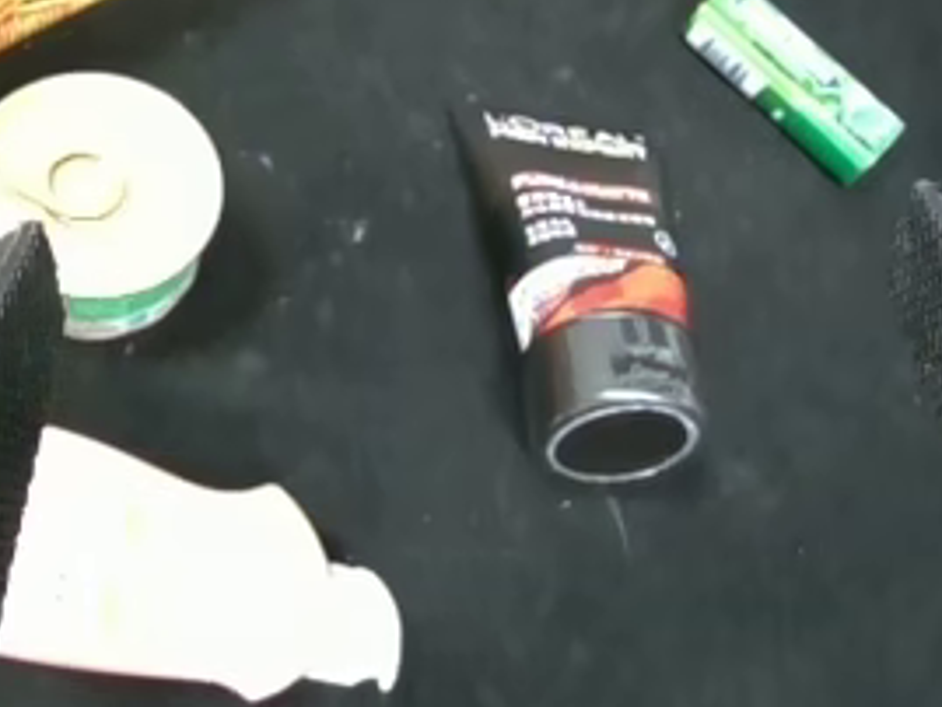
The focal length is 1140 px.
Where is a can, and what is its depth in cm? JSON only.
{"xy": [92, 159], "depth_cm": 29.4}
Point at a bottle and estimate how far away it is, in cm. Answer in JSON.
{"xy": [176, 582], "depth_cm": 26.2}
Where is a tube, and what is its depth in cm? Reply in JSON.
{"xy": [565, 176], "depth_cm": 34.4}
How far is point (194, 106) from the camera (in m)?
0.350
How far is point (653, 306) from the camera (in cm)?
30.8
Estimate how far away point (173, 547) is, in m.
0.265
